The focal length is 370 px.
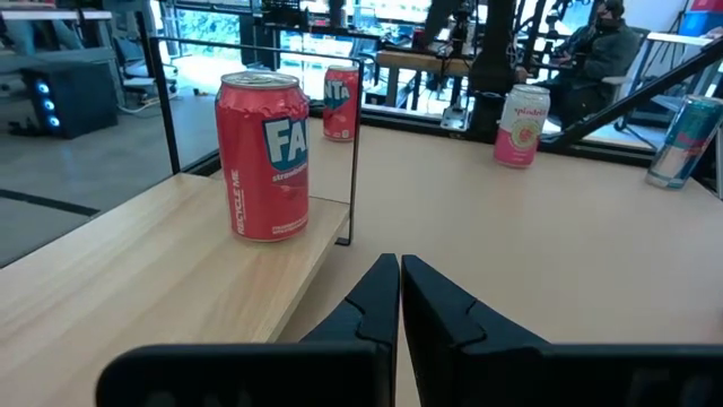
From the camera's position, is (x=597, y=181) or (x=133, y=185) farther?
(x=133, y=185)

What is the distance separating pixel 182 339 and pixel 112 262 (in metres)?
0.101

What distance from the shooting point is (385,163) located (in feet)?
1.999

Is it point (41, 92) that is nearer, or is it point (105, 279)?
point (105, 279)

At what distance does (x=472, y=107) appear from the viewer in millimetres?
713

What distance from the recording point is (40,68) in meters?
2.472

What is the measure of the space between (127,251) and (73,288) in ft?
0.141

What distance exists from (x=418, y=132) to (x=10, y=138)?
3.260 metres

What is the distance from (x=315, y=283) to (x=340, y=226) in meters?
0.057

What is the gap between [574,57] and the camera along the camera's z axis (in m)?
2.499

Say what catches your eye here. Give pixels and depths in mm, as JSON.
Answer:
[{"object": "red can", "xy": [263, 155], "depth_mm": 257}, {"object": "shelf", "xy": [134, 271], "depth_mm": 250}]

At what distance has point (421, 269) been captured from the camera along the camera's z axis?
94mm

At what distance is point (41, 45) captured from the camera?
272.1cm

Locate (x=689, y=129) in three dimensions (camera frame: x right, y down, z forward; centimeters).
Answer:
(50.1, -12.2, 55.9)

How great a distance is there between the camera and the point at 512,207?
502 mm

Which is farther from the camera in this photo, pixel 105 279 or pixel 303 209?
pixel 303 209

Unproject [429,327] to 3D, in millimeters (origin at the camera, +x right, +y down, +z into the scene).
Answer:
(13, 24, 74)

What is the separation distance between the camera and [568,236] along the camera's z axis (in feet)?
1.452
